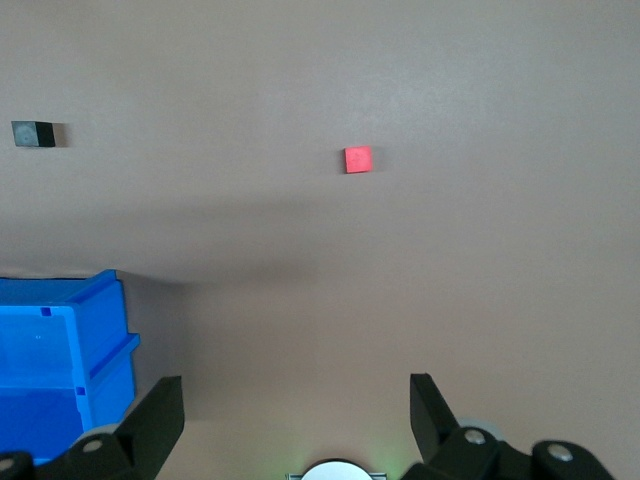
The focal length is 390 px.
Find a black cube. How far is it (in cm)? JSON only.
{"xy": [30, 134], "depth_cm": 55.3}
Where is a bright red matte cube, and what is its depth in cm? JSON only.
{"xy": [358, 157], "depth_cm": 55.4}
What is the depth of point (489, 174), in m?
0.571
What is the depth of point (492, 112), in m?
0.550
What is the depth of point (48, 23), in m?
0.547
